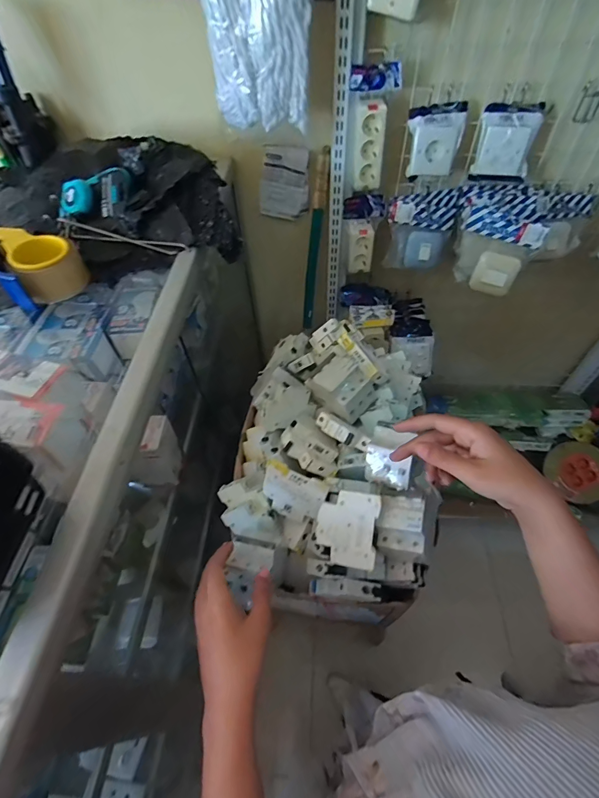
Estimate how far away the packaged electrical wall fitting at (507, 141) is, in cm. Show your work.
Opposite edges: (502, 102), (502, 180)
Physical size: about 16.7 cm
Apparent size = 180 - 102 = 78 px
Focal length: about 380 px
Depth = focal length * physical size / apparent size = 380 * 16.7 / 78 = 81.4 cm
